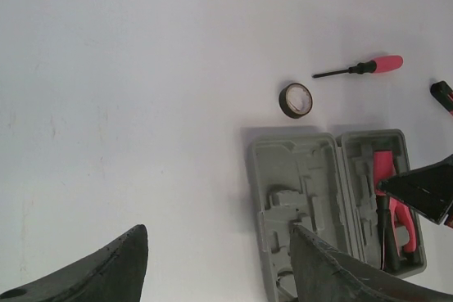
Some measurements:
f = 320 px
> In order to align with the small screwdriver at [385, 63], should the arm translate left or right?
Right
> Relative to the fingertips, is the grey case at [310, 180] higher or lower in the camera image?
Higher
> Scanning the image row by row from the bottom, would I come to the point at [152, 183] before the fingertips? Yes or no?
No
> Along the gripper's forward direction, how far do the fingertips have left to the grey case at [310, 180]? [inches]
Roughly 7.1 inches
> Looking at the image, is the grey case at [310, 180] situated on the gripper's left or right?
Right
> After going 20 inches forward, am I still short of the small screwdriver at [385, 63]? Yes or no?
No
